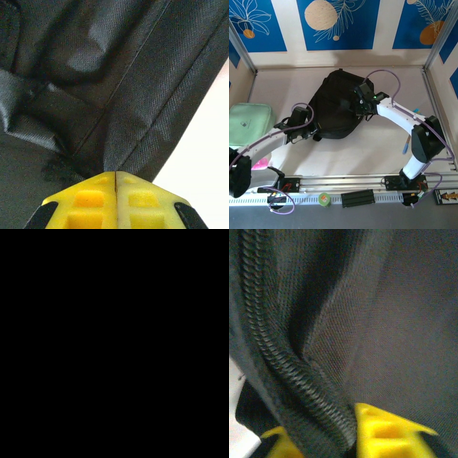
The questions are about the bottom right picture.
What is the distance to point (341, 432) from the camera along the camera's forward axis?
2.59 inches

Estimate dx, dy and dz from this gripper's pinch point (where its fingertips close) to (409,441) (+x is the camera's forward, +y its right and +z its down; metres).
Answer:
(-0.034, 0.018, -0.003)

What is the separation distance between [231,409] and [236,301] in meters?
0.092

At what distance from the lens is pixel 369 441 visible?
6.1cm

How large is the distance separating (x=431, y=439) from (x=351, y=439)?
27mm

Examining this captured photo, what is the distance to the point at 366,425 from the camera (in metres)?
0.069

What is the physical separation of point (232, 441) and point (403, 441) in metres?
0.125

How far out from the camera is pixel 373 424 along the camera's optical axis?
2.76 inches

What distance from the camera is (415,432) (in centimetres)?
6.4

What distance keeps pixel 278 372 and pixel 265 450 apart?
25 millimetres

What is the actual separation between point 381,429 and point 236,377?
0.333 ft

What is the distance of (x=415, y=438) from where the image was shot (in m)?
0.061

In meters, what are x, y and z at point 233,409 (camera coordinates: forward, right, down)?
(0.127, -0.074, 0.044)

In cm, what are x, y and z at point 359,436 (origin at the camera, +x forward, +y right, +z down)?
(6.5, 0.6, 3.2)

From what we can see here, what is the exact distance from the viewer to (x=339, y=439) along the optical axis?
0.214 ft

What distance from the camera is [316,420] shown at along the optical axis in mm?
73

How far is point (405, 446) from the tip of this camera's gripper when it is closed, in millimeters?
39

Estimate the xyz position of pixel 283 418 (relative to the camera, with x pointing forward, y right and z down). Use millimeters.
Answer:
(64, -20, 26)

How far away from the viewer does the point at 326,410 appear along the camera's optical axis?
6.8cm

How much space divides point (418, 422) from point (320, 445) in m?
0.166
